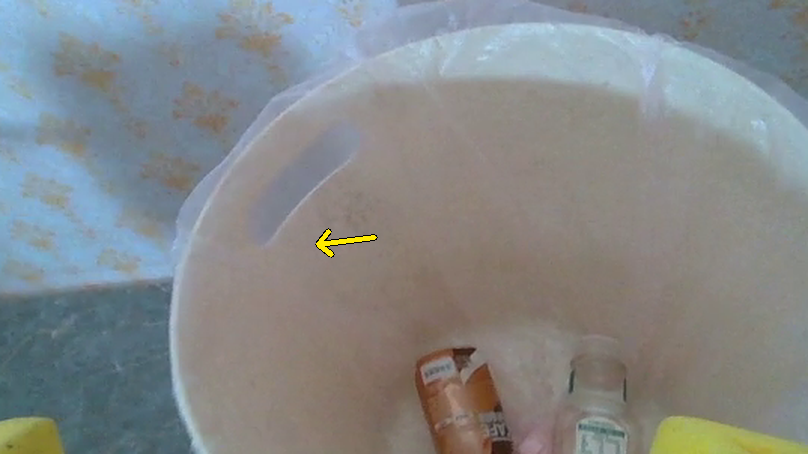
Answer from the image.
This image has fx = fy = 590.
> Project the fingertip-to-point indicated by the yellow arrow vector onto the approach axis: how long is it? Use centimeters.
approximately 25.4 centimetres
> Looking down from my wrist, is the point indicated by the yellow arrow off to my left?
yes
